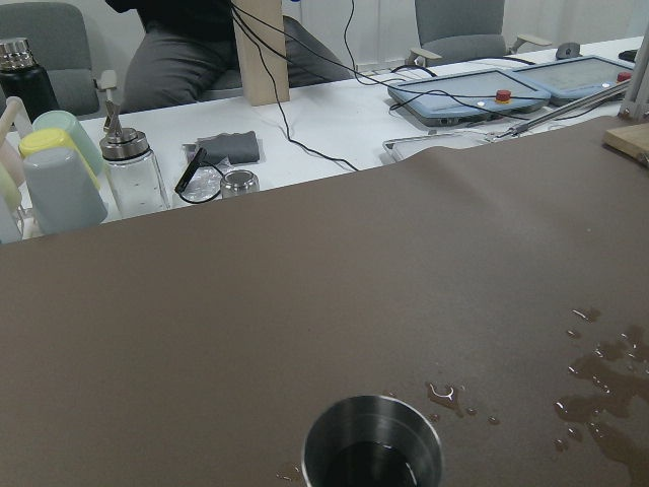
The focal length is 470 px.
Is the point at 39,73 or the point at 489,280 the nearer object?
the point at 489,280

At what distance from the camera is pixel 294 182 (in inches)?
30.97

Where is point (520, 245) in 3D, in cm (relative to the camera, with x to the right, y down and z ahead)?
(18.3, -0.1, 44.2)

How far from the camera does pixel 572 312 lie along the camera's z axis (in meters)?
0.367

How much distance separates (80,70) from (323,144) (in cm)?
146.7

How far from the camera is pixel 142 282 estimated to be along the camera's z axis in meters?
0.417

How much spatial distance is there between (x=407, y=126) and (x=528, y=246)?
577mm

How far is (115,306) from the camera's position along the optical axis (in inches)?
15.44

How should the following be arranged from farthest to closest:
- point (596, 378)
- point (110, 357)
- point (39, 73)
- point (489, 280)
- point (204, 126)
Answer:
point (204, 126) > point (39, 73) > point (489, 280) > point (110, 357) > point (596, 378)

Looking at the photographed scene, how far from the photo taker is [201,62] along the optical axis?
1272mm

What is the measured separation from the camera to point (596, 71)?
1121 millimetres

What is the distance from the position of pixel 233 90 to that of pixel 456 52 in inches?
45.29

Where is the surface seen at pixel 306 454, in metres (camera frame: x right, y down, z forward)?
(-0.007, 0.076, 0.172)

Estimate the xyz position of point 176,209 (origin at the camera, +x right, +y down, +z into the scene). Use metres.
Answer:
(-0.163, -0.040, 0.518)

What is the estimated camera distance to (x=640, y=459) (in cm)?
26.9

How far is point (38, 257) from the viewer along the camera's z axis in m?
0.454

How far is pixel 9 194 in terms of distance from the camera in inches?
22.51

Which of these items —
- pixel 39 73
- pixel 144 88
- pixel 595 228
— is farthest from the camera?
pixel 144 88

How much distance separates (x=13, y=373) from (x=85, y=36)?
6.236 ft

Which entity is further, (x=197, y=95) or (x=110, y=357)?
(x=197, y=95)

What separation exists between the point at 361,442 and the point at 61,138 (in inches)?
20.84

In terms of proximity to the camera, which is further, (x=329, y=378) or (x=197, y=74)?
(x=197, y=74)

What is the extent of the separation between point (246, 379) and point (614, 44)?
5.378ft
